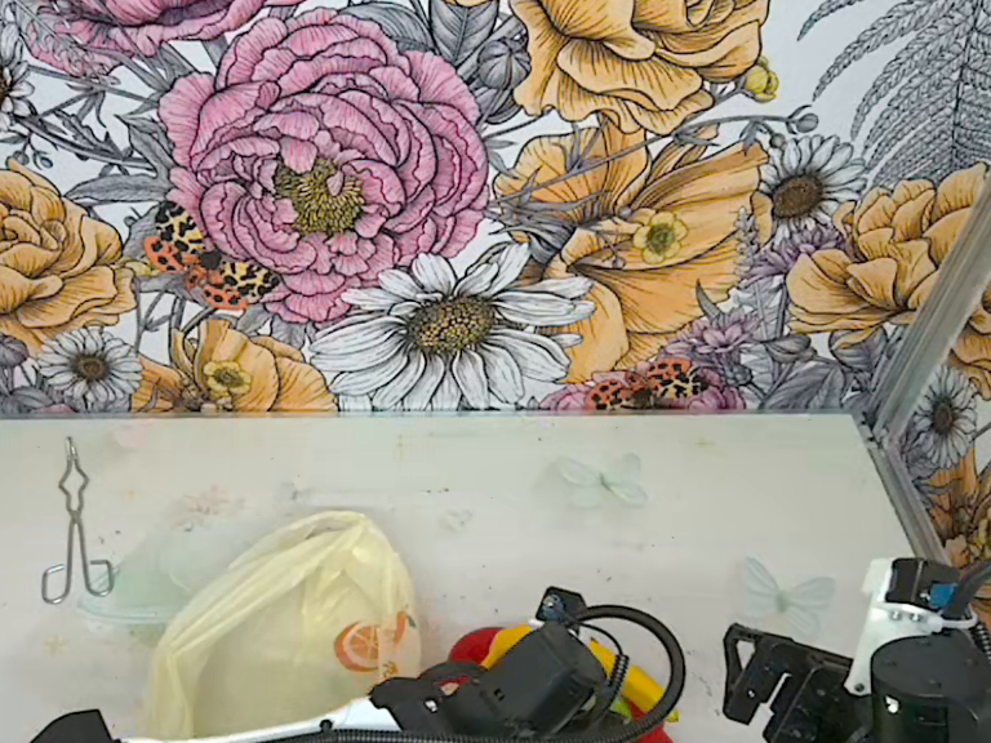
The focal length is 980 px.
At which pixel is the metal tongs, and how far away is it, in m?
(72, 483), 1.180 m
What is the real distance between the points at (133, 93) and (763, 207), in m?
0.665
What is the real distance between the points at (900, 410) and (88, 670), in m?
1.031
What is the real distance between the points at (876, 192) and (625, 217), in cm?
26.3
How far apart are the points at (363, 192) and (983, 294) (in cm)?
69.9
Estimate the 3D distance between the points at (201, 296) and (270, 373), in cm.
14.1
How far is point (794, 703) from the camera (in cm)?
61.9
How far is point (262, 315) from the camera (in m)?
1.157
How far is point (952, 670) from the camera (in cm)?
50.8
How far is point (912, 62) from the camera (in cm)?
93.9
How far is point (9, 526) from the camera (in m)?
1.134
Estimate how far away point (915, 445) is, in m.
1.232
